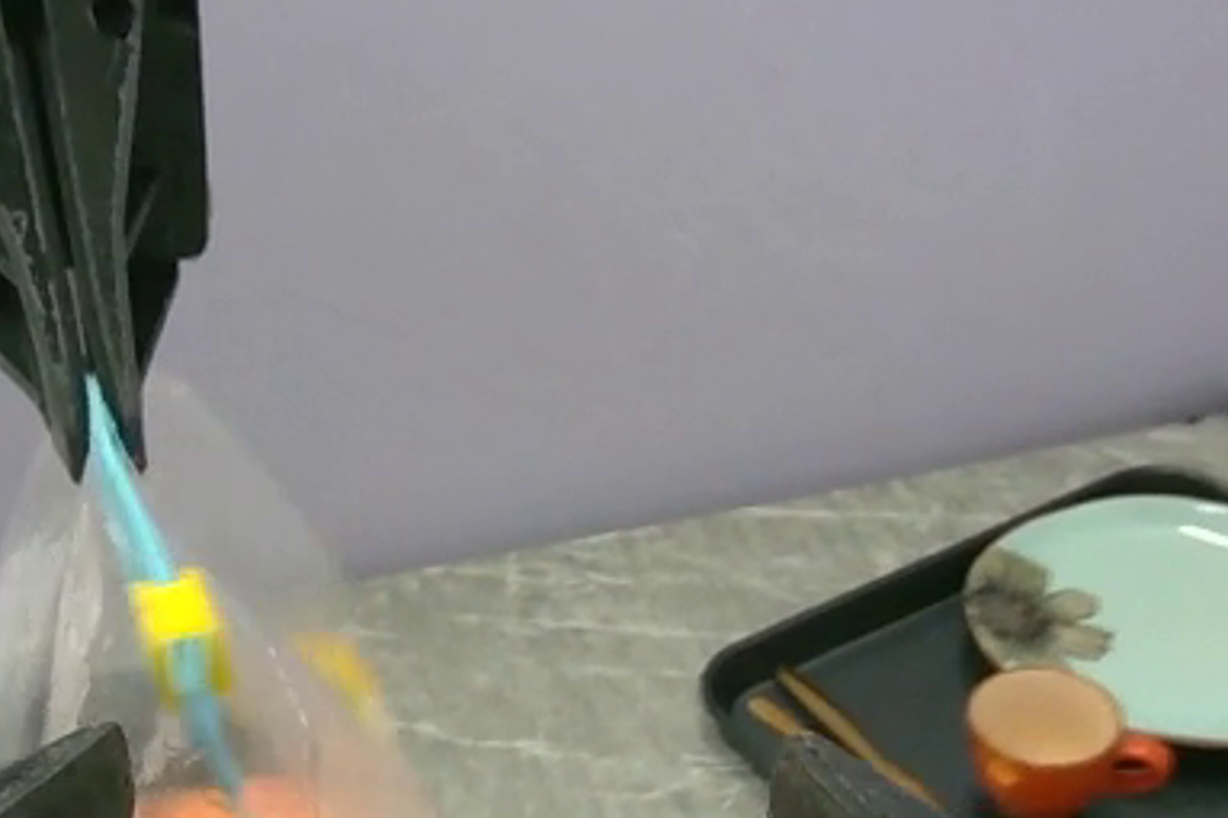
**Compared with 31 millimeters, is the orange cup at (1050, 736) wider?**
yes

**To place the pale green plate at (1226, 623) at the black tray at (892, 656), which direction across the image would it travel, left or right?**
left

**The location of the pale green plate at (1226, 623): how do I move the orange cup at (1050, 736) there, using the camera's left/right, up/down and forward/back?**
135 millimeters to the right, then 47 millimeters up, then 94 millimeters forward

